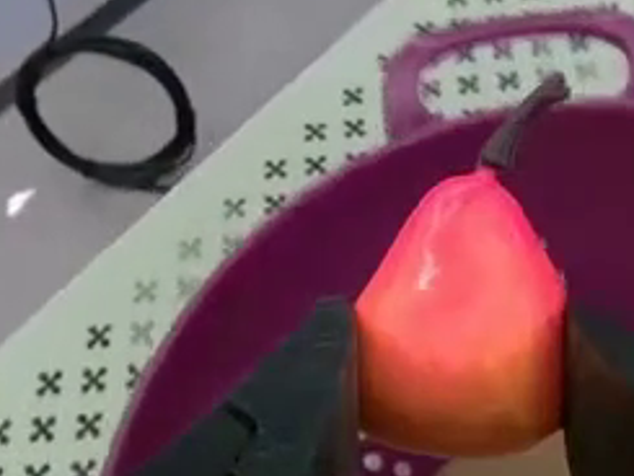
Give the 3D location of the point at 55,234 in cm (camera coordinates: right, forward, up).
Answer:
(-43.1, 143.4, 0.9)

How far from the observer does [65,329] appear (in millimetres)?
220

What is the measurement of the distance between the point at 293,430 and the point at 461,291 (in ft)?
0.131

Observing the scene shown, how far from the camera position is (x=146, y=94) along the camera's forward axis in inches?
60.19

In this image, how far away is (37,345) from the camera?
220 millimetres

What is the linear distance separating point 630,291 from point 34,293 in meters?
1.321

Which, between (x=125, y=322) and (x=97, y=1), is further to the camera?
(x=97, y=1)

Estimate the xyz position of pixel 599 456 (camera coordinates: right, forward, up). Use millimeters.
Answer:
(30, 87, -23)

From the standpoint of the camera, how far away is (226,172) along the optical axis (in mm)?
233

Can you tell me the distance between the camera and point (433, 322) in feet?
0.342

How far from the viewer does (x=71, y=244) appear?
1.420 meters

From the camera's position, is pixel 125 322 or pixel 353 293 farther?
pixel 125 322

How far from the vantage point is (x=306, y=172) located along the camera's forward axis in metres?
0.227

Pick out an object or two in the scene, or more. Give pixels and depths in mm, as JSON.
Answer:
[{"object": "small orange fruit", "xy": [461, 319], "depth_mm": 104}]

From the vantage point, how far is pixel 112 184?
1.458 metres

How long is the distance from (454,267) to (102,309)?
0.136 m

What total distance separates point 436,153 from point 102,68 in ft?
4.968
